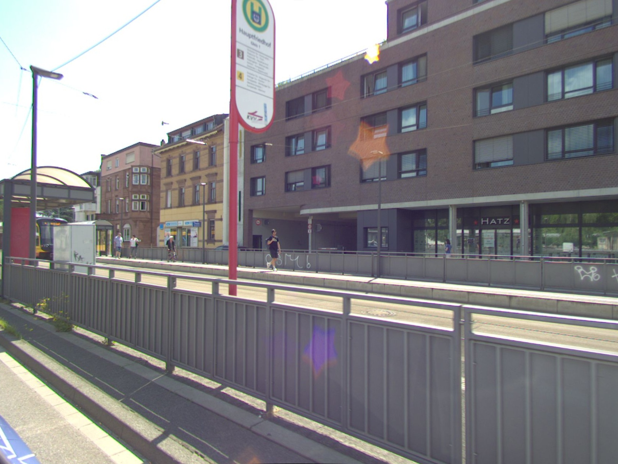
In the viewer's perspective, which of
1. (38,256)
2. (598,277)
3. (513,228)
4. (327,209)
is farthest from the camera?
(327,209)

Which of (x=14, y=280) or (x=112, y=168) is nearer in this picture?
(x=14, y=280)

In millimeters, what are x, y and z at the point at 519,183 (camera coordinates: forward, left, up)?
(20248, -10906, 2449)

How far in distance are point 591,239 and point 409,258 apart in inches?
487

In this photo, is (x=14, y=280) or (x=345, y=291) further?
(x=345, y=291)

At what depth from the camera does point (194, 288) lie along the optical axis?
12481 millimetres

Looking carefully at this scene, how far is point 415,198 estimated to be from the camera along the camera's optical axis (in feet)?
79.2

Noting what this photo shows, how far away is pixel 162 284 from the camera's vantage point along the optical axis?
13608mm

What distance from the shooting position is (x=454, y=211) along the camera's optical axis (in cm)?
2287

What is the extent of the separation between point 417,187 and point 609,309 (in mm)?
16263

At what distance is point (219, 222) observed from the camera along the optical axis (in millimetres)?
38490

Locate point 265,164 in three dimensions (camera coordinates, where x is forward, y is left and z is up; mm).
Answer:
(33719, 3808, 5731)

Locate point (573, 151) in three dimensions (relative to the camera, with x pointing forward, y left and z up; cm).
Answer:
(1895, -1278, 378)

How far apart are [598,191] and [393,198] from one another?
10.6m

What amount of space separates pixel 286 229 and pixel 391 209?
15.9m

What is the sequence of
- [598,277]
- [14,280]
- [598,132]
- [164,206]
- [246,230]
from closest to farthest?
[14,280] → [598,277] → [598,132] → [246,230] → [164,206]

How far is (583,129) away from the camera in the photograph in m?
18.8

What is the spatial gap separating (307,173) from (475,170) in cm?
1288

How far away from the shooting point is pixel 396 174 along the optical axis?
25.3m

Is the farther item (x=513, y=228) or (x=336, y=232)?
(x=336, y=232)

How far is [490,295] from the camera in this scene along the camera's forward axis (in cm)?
989

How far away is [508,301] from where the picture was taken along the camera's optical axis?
966cm

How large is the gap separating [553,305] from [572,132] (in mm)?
13933
